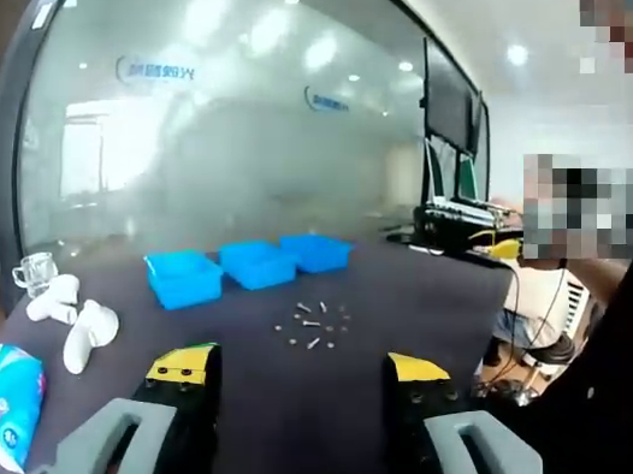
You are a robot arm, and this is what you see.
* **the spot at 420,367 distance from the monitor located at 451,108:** 109.5 cm
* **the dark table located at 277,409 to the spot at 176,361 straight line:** 16.5 cm
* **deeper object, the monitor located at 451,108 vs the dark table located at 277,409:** the monitor
